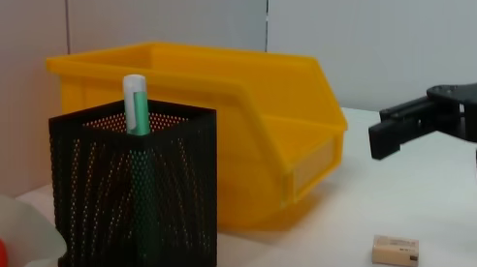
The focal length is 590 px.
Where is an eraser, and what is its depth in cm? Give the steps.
Pixel: (397, 252)
Edge pixels: (372, 248), (418, 254)
Size in pixels = sqrt((418 - 372)**2 + (254 - 248)**2) = 46 px
Real size ~ 3.2 cm
Distance from the camera = focal length * real size / size in pixels = 590 * 3.2 / 46 = 41.0 cm
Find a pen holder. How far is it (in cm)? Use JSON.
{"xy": [137, 219], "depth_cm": 33.3}
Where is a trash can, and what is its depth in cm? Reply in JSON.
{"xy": [263, 132], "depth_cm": 42.2}
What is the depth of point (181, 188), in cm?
35.6
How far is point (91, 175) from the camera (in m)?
0.34
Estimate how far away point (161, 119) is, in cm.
40.1
